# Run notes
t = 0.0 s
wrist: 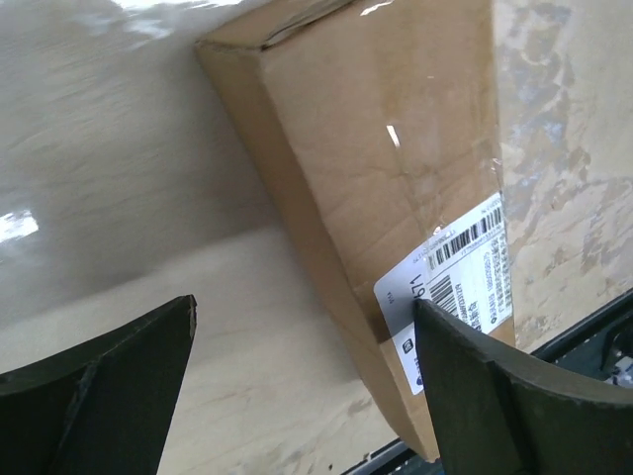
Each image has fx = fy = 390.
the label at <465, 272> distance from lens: 15.6 cm
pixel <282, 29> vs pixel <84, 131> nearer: Pixel <282, 29>
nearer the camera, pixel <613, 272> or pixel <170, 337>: Pixel <170, 337>
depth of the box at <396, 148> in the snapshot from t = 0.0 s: 11.8 cm
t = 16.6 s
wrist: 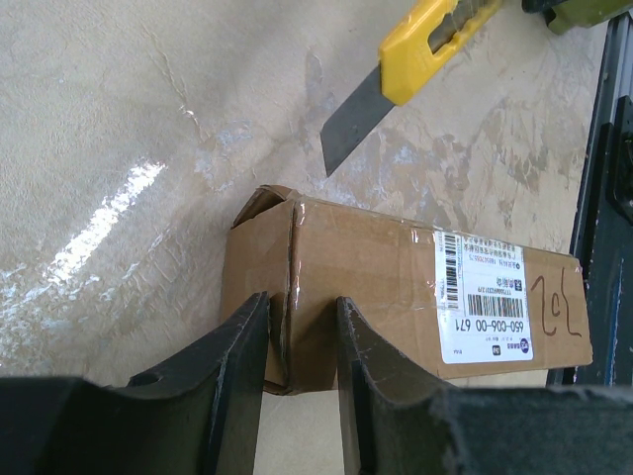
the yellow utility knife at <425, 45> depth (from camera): 10.9 cm
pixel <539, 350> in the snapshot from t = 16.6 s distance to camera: 21.5 cm
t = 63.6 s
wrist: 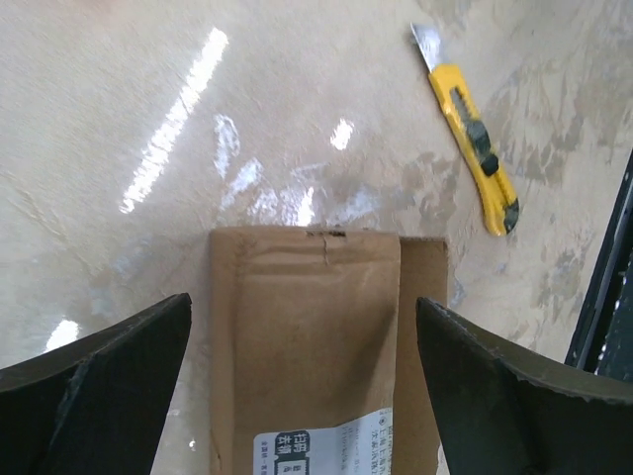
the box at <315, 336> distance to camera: 14.6 cm
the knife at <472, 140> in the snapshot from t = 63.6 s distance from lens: 26.4 cm
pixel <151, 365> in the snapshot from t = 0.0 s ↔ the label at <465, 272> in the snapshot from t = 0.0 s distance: 11.9 cm
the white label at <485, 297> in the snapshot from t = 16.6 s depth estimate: 19.8 cm
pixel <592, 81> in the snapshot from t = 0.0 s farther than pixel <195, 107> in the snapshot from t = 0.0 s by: 11.4 cm
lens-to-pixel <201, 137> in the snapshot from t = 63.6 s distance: 20.2 cm
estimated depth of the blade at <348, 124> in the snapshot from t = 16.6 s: 12.0 cm
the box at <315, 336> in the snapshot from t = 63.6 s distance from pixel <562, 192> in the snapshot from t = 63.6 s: 27.8 cm
